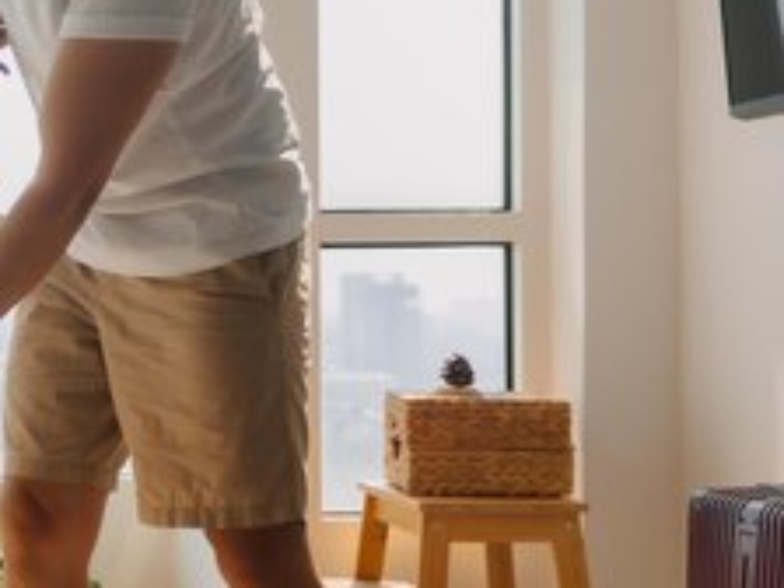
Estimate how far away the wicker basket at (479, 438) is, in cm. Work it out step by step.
Opposite edges: (383, 445), (575, 444)
Physical size ~ 24.3 cm
Size in pixels = sqrt((575 - 383)**2 + (445 - 444)**2) = 192 px
Focal length ~ 2640 px
Depth = focal length * physical size / size in pixels = 2640 * 24.3 / 192 = 334.1 cm
